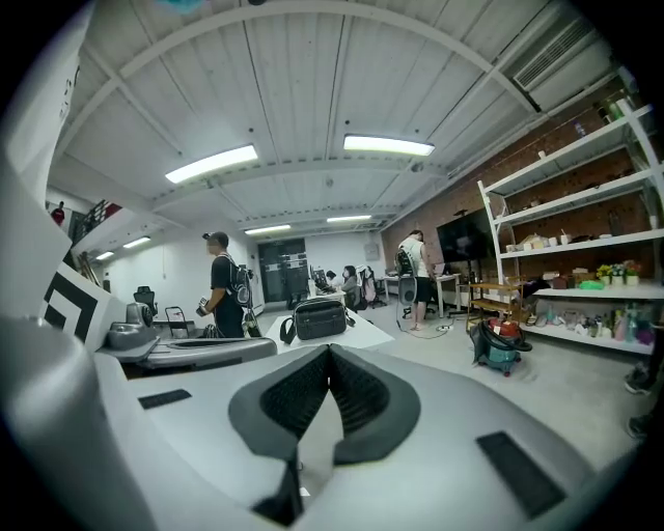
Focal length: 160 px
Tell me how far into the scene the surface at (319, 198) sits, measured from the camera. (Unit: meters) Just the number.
3.43
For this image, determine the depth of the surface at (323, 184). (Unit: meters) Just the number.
2.86
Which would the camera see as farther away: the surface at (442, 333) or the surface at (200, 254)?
surface at (200, 254)
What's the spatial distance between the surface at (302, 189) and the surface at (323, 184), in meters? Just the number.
0.44
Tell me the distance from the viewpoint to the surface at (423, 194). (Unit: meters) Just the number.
3.31
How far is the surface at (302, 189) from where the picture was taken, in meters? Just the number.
2.95
